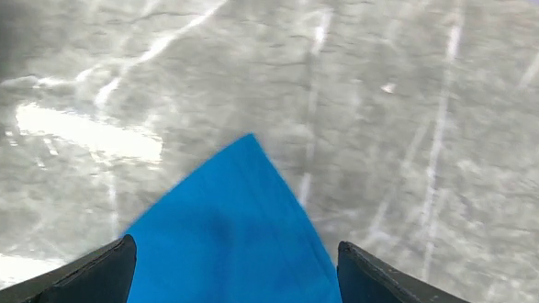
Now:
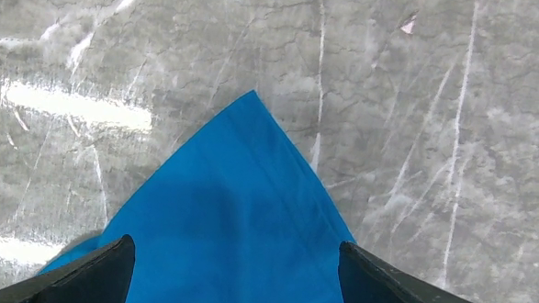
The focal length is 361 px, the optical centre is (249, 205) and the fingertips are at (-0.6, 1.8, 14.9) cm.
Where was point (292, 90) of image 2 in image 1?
[286, 134]
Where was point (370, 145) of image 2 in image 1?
[353, 186]
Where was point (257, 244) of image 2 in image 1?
[248, 268]
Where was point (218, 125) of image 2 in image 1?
[220, 159]
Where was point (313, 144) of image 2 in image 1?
[302, 182]
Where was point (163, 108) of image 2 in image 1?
[174, 143]
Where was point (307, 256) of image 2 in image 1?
[292, 282]
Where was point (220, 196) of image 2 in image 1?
[218, 222]
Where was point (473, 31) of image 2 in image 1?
[445, 94]
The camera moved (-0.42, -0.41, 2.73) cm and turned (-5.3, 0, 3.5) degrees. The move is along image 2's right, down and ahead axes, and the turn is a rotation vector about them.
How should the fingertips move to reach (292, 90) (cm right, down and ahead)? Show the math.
Same point in image 1: (286, 134)
Lens distortion: small
Without the rotation = (286, 134) rotated by (5.3, 0, -3.5) degrees = (281, 96)
Parallax in x = 281 − 292 = -11 px
Pixels from centre = 281 − 249 = 32 px
Depth = (focal length × move right − pixels from centre × move ahead) / parallax = (361 × (-0.42) − 32 × 2.73) / (-11) = (-151.62 − 87.36) / (-11) = -238.98 / (-11) = 21.7 cm
Right of the camera = (x − centre x) × depth / focal length = (292 − 249) × 21.7 / 361 = 2.6 cm
Down from the camera = (y − centre y) × depth / focal length = (90 − 205) × 21.7 / 361 = -6.9 cm
Offset = (right, down, depth) − fingertips = (2.6, -6.9, 21.7) − (-0.6, 1.8, 14.9) = (3.2, -8.7, 6.8) cm
Is that point where the fingertips would close? no
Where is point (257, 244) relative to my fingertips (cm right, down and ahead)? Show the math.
Same point in image 1: (248, 268)
Lens distortion: small
Without the rotation = (248, 268) rotated by (5.3, 0, -3.5) degrees = (251, 234)
Parallax in y = 234 − 244 = -10 px
Pixels from centre = 234 − 205 = 29 px
Depth = (focal length × move down − pixels from centre × move ahead) / parallax = (361 × (-0.41) − 29 × 2.73) / (-10) = (-148.01 − 79.17) / (-10) = -227.18 / (-10) = 22.7 cm
Right of the camera = (x − centre x) × depth / focal length = (257 − 249) × 22.7 / 361 = 0.5 cm
Down from the camera = (y − centre y) × depth / focal length = (244 − 205) × 22.7 / 361 = 2.5 cm
Offset = (right, down, depth) − fingertips = (0.5, 2.5, 22.7) − (-0.6, 1.8, 14.9) = (1.1, 0.7, 7.8) cm
Is that point where the fingertips would close? no
